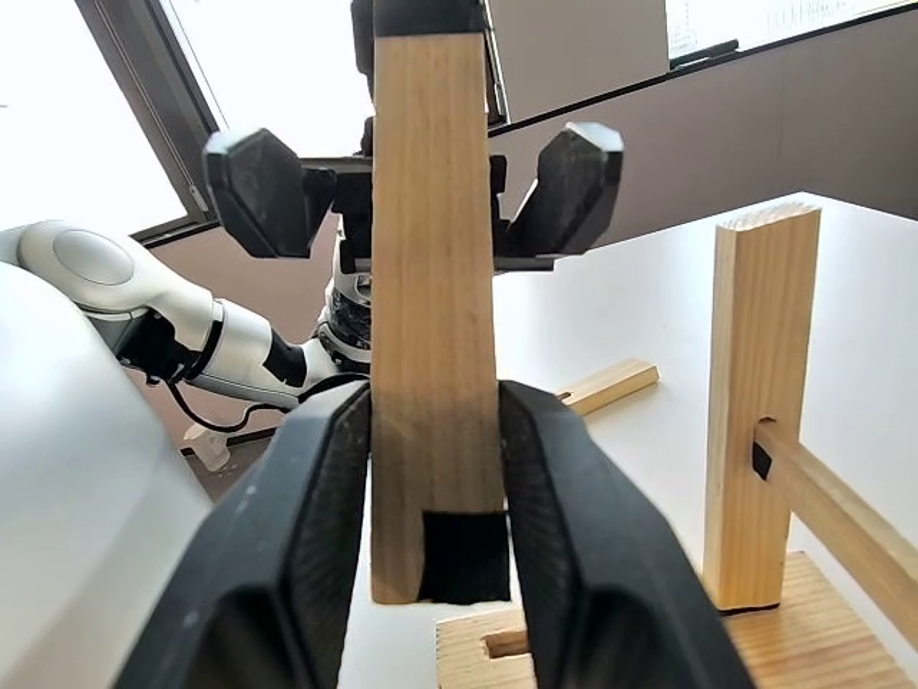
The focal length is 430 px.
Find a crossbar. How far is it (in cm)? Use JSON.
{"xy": [831, 504], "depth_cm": 17.0}
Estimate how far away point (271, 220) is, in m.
0.136
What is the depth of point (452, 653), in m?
0.271
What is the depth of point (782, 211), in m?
0.184
